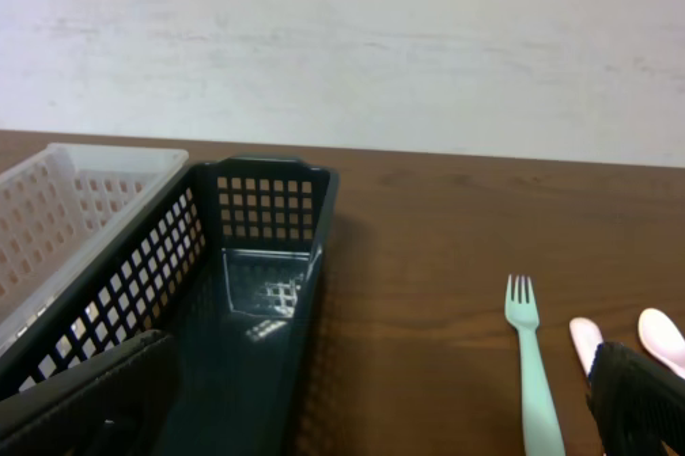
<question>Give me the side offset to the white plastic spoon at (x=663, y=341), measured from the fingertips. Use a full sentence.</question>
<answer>For the fingers to line up with the white plastic spoon at (x=663, y=341), the hand should shift 0.205 m to the right.</answer>
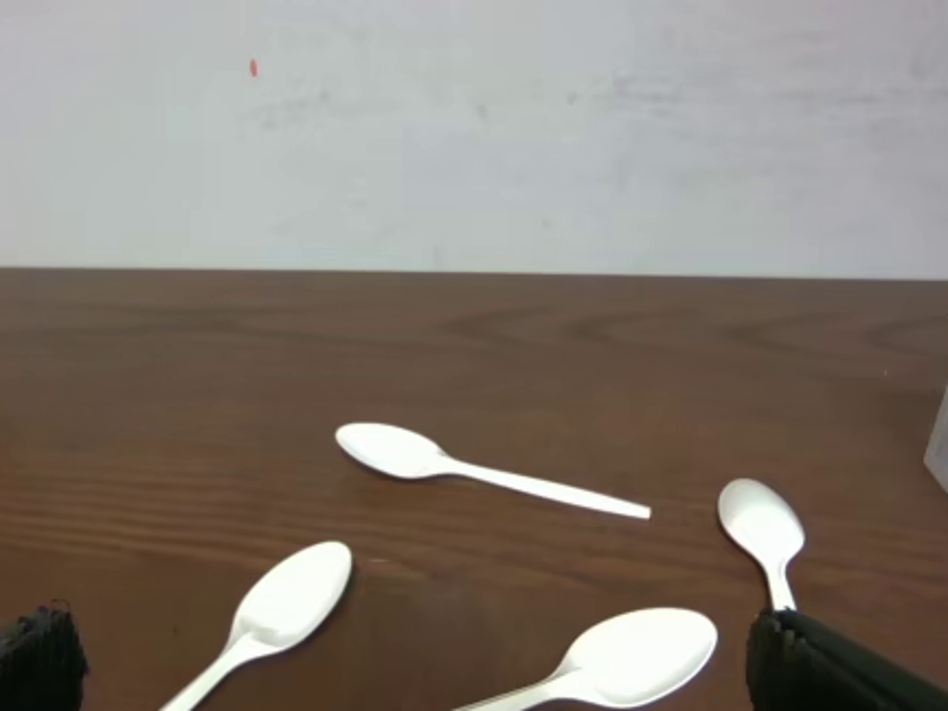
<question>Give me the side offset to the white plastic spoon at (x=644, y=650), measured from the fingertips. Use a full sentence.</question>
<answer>For the fingers to line up with the white plastic spoon at (x=644, y=650), the hand should shift 0.092 m to the right.</answer>
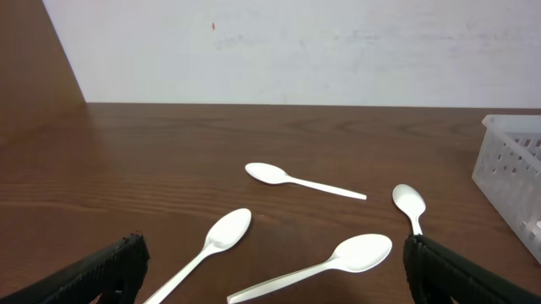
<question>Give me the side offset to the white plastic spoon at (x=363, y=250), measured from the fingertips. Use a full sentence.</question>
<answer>For the fingers to line up with the white plastic spoon at (x=363, y=250), the hand should shift 0.092 m to the right.</answer>
